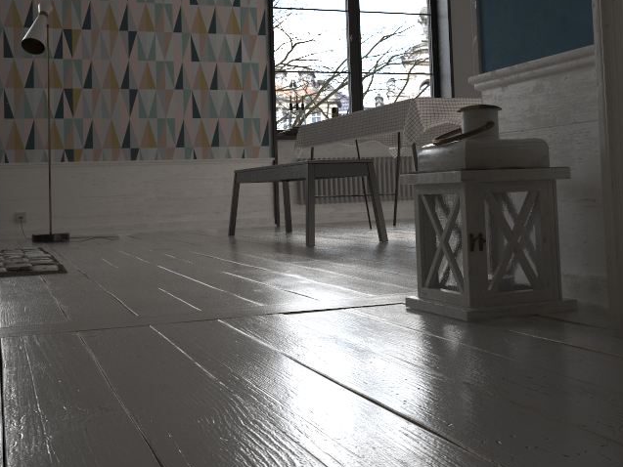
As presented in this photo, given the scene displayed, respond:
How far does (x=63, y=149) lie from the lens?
696 cm

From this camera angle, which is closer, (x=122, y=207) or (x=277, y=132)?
(x=122, y=207)

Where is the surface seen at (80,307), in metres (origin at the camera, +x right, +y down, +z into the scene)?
(-0.62, 0.20, 2.36)

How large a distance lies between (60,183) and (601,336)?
5944 mm

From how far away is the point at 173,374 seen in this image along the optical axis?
145cm

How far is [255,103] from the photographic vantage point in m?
7.50

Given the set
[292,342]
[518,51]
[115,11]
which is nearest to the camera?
[292,342]

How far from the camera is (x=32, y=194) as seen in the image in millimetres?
6890

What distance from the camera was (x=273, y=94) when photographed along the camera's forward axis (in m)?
7.51

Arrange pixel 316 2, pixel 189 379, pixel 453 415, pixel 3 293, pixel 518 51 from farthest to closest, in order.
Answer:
pixel 316 2 → pixel 3 293 → pixel 518 51 → pixel 189 379 → pixel 453 415

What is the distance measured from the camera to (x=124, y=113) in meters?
7.11

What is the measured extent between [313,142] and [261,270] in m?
2.97

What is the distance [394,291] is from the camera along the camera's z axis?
8.12 ft

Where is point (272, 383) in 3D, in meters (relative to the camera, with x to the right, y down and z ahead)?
(-0.06, 0.23, 1.35)

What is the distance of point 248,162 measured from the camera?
7.48 metres

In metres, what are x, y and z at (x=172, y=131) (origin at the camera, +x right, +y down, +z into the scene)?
(-1.17, -0.86, 7.25)

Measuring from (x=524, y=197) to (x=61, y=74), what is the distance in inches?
224

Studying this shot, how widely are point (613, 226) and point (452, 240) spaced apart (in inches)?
14.0

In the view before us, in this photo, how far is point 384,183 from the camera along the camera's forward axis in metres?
8.14

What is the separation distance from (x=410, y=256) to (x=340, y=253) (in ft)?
1.33

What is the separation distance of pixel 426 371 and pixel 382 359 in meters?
0.12

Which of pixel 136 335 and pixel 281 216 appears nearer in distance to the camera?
pixel 136 335
